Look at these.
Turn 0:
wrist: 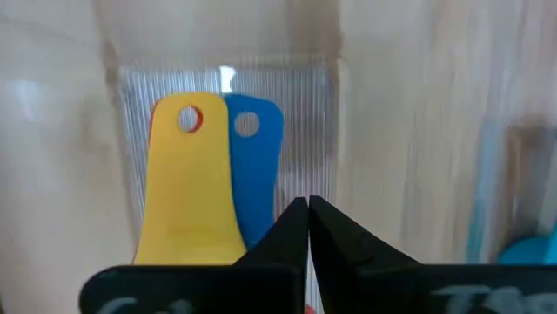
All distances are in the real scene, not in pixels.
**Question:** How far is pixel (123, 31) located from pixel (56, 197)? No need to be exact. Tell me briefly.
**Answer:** Pixel (123, 31) and pixel (56, 197) are 107 mm apart.

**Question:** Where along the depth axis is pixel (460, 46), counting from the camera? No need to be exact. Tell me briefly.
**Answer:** The z-distance from the camera to pixel (460, 46) is 152 mm.

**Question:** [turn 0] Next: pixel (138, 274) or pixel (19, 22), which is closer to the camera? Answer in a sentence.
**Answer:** Of the two, pixel (138, 274) and pixel (19, 22), the one nearest the camera is pixel (138, 274).

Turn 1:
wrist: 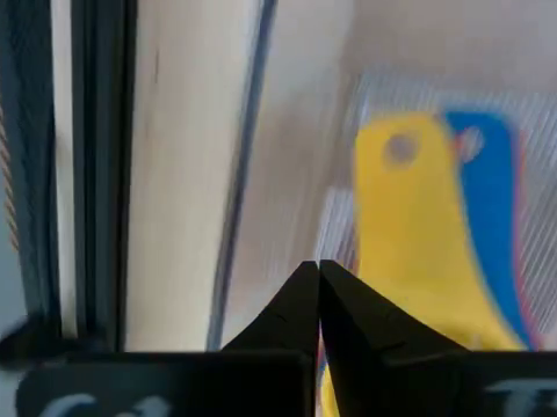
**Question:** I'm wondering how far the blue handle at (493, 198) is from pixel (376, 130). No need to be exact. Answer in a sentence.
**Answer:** The actual distance between pixel (376, 130) and the blue handle at (493, 198) is close to 60 mm.

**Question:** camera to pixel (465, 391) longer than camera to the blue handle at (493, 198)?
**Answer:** No

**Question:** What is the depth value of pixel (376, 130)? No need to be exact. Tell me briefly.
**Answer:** The range from the camera to pixel (376, 130) is 167 mm.

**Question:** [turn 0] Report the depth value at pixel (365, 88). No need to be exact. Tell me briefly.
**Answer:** The camera is separated from pixel (365, 88) by 157 mm.

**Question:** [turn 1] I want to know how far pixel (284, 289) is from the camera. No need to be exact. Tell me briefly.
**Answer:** Along the camera's viewing axis, pixel (284, 289) is 84 mm out.

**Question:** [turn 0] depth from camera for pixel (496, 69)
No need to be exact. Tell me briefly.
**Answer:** Pixel (496, 69) is at a depth of 155 mm.

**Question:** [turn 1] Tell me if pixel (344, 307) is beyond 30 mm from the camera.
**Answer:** Yes

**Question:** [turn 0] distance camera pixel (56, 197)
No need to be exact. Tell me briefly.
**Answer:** The camera sees pixel (56, 197) at a depth of 169 mm.

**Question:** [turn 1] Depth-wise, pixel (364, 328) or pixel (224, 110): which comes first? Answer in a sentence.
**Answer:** Of pixel (364, 328) and pixel (224, 110), the lower depth value goes to pixel (364, 328).

